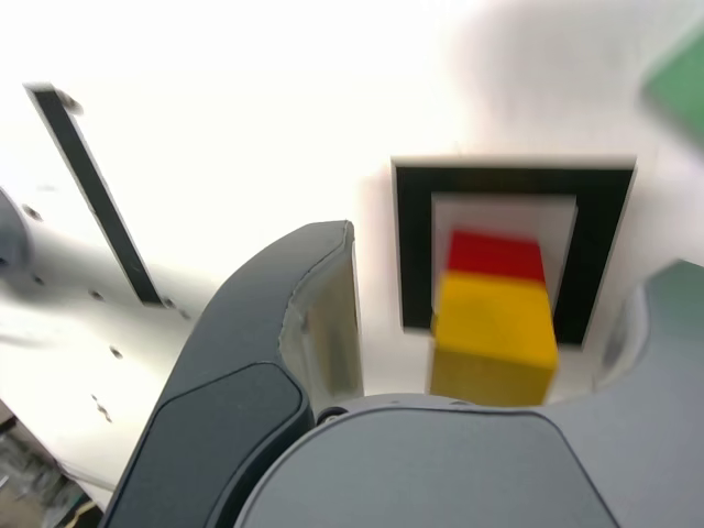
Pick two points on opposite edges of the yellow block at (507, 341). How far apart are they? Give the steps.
Real size ≈ 3.9 cm
Opposite edges: (435, 334), (555, 346)
Size in the image = sqrt((555 - 435)^2 + (346 - 334)^2) = 121 px
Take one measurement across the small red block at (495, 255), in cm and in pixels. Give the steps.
Real size ≈ 3.9 cm
Opposite edges: (450, 249), (541, 262)
Size in the image = sqrt((541 - 450)^2 + (262 - 249)^2) = 92 px
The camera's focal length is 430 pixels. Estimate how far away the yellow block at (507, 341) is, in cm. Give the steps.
Distance from the camera = focal length * real size / size in the image = 430 * 3.9 / 121 = 13.9 cm
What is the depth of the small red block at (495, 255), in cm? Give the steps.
Distance from the camera = focal length * real size / size in the image = 430 * 3.9 / 92 = 18.2 cm
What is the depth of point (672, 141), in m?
0.16
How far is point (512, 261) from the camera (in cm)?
18.3
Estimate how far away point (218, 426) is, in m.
0.07
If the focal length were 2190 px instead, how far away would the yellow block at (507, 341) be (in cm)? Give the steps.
Distance from the camera = focal length * real size / size in the image = 2190 * 3.9 / 121 = 70.6 cm
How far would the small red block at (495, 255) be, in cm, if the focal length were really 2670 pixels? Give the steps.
Distance from the camera = focal length * real size / size in the image = 2670 * 3.9 / 92 = 113.2 cm
